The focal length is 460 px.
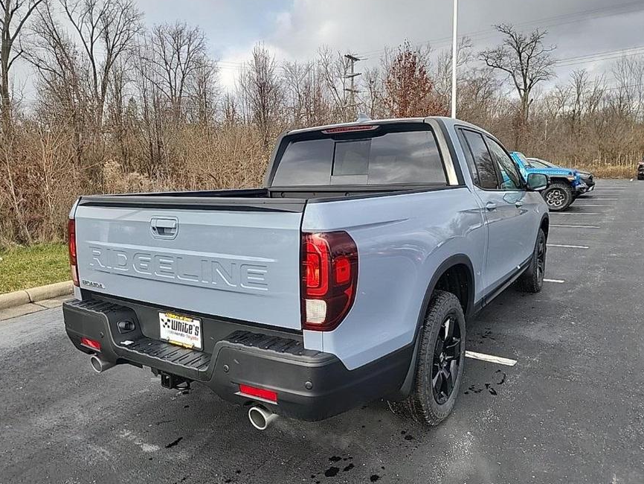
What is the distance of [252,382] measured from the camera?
6.94ft

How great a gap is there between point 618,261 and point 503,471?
673 centimetres

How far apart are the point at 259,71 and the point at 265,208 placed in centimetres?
2207

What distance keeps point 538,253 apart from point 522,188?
1268 millimetres

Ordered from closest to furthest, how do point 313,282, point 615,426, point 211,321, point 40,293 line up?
point 313,282 < point 211,321 < point 615,426 < point 40,293

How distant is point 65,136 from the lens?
9.93 meters

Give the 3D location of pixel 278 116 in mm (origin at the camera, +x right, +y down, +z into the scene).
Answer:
(-1872, -5400, 20134)

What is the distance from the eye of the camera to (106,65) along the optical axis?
80.9ft

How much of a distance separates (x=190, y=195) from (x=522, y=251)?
3.42m

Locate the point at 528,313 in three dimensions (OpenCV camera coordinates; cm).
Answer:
(231, 79, 514)

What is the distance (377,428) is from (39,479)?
6.32ft

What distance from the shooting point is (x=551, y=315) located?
16.6 ft

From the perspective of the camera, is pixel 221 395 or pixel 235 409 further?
pixel 235 409

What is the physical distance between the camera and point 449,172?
3475 millimetres

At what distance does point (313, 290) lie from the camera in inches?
80.0

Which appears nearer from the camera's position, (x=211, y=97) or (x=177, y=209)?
(x=177, y=209)

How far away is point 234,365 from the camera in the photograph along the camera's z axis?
216cm

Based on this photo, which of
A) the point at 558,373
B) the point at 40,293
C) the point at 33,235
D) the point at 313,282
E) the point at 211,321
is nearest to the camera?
the point at 313,282

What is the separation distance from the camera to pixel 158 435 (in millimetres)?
2903

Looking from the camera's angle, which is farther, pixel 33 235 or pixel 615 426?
pixel 33 235

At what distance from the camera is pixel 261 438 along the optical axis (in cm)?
285

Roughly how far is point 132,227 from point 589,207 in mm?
17543

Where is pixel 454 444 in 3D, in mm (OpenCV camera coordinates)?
(789, 1200, 2733)
